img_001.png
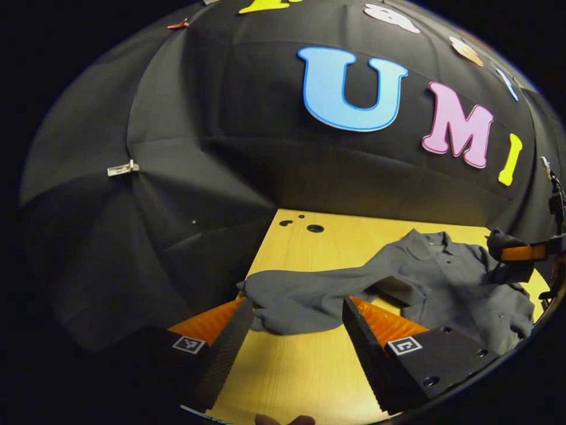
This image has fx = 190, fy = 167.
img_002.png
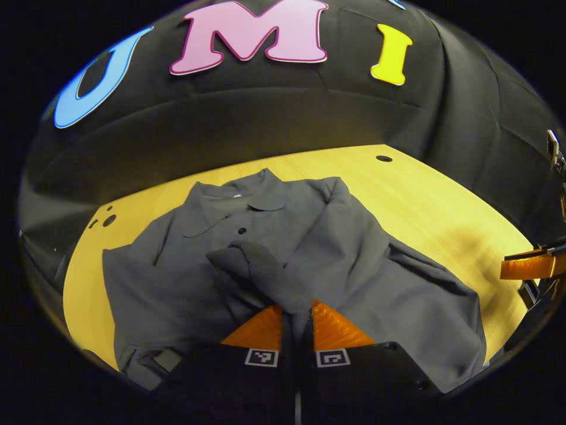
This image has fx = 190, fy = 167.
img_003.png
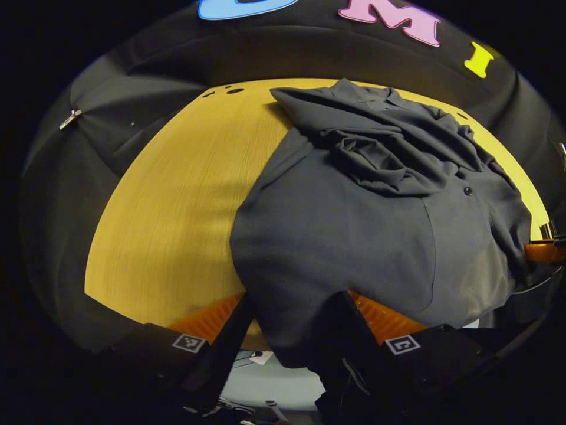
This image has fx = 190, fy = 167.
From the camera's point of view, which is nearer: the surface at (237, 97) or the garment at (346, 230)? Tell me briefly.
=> Looks like the garment at (346, 230).
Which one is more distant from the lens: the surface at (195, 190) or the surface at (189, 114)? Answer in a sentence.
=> The farther one is the surface at (189, 114).
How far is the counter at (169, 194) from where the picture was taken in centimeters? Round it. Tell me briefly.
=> About 22 cm from the camera.
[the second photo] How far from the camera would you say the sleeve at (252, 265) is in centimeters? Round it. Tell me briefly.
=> Somewhere near 16 cm.
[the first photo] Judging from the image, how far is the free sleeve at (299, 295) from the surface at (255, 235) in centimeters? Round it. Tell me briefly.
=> 44 cm
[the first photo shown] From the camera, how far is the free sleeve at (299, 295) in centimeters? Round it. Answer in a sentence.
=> The camera is 29 cm from the free sleeve at (299, 295).
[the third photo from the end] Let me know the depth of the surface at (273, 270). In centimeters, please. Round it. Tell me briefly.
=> Approximately 35 cm.
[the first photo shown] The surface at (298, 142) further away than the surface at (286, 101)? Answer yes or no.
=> Yes
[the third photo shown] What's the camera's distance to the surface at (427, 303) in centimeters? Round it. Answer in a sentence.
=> The surface at (427, 303) sits about 11 cm away.
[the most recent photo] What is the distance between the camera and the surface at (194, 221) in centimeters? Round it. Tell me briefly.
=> 19 cm or so.
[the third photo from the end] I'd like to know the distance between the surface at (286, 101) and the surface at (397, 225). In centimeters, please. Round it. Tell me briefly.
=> Just about 61 cm.
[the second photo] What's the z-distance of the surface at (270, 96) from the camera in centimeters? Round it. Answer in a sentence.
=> Its depth is about 37 cm.
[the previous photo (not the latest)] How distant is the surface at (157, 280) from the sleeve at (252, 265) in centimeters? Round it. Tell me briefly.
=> approx 17 cm
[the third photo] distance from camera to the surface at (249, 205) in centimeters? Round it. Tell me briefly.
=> 19 cm, roughly.
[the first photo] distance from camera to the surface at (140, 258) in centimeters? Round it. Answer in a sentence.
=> That's 40 cm.
